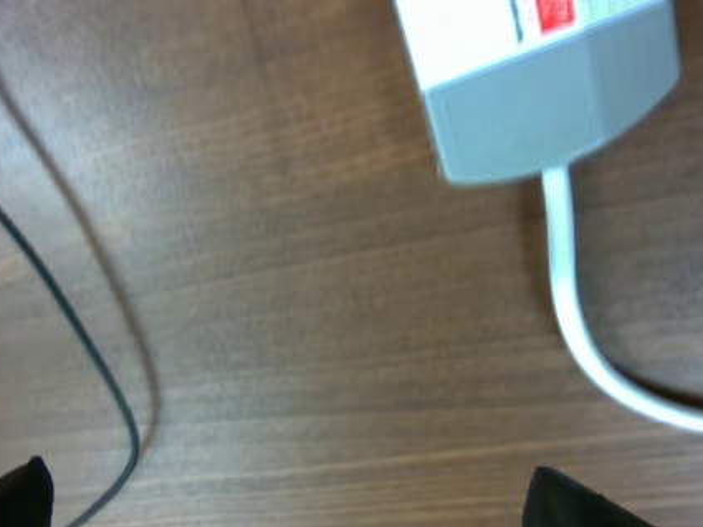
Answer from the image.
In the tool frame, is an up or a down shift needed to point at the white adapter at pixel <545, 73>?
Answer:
You'd move up.
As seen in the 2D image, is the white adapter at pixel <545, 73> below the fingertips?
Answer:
No.
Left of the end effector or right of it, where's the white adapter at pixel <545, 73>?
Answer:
Pretty sure it's right.
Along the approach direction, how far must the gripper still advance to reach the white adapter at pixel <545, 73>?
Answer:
About 0.084 metres.
